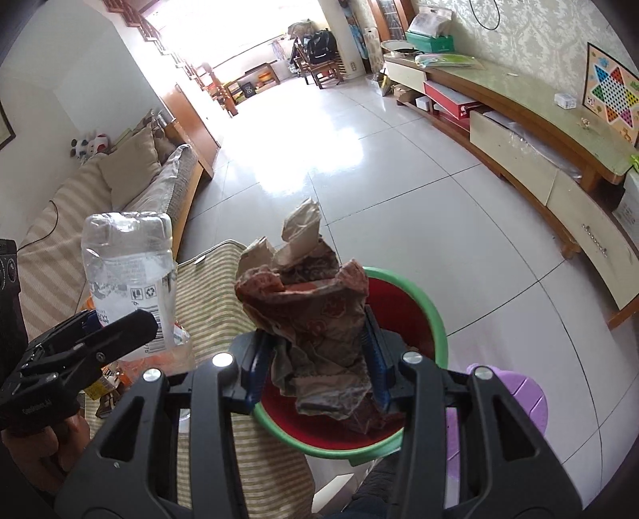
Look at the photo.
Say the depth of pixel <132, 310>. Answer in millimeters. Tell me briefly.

102 millimeters or so.

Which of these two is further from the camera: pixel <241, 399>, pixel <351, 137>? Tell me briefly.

Pixel <351, 137>, I'd say.

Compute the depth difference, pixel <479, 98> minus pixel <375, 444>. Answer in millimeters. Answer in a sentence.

That's about 488 millimeters.

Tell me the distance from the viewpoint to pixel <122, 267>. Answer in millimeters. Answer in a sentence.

It's 95 millimeters away.

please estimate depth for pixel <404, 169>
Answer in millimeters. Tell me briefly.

Looks like 1059 millimeters.

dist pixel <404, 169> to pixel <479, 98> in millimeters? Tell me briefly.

Estimated: 502 millimeters.

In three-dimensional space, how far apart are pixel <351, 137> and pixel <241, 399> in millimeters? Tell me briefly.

1544 millimeters or so.

